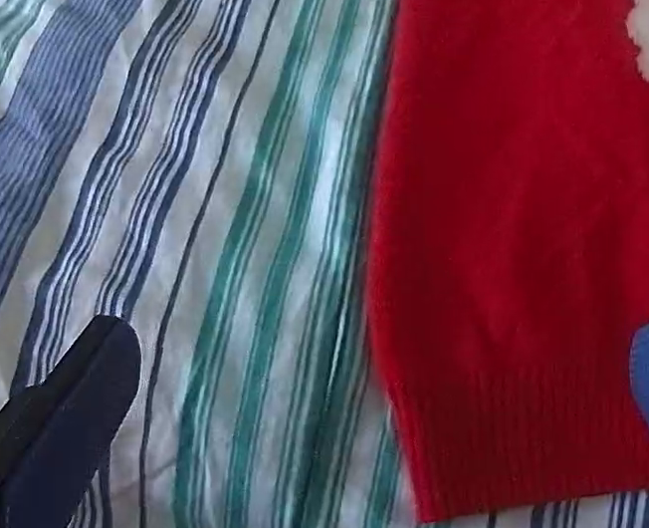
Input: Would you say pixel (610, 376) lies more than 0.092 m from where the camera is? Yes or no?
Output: Yes.
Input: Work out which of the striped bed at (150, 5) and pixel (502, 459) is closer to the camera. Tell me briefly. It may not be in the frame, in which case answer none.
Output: Out of the striped bed at (150, 5) and pixel (502, 459), closest to the camera is pixel (502, 459).
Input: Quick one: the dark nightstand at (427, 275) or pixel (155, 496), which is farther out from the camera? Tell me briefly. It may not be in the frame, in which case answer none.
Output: none
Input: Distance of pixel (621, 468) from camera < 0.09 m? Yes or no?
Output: No.
